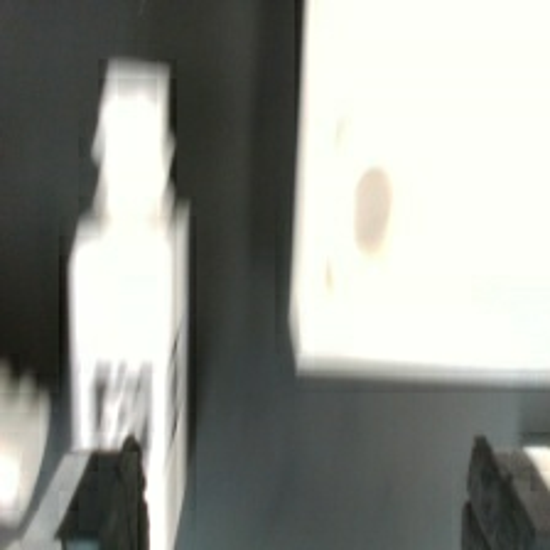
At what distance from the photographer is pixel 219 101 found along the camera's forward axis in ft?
0.486

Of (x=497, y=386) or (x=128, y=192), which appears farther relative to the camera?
(x=497, y=386)

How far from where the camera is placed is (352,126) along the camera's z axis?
15.6 cm

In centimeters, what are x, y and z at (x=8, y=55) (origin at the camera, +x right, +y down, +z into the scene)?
(-9.9, -4.4, 14.1)

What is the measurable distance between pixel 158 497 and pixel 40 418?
5.5cm

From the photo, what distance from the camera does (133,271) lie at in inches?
5.34

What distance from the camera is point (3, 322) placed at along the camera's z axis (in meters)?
0.152

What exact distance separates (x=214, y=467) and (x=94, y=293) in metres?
0.064

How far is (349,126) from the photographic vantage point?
0.511ft

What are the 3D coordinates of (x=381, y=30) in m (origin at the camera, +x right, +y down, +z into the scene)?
(0.040, -0.053, 0.152)

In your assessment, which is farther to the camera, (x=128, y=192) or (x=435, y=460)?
(x=435, y=460)

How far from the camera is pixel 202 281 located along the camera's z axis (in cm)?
15.6

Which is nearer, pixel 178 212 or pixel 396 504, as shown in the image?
pixel 178 212

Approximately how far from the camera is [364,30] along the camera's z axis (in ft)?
0.497

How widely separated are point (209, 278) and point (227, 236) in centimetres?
1.2

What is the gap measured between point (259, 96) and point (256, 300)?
1.79 inches

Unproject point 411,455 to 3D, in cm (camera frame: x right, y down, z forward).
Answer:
(5.9, 4.6, 17.3)

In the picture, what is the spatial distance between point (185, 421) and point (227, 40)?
0.290 ft

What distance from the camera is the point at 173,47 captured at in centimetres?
14.5

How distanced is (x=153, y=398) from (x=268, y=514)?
0.195ft

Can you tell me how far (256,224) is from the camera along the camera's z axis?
155mm
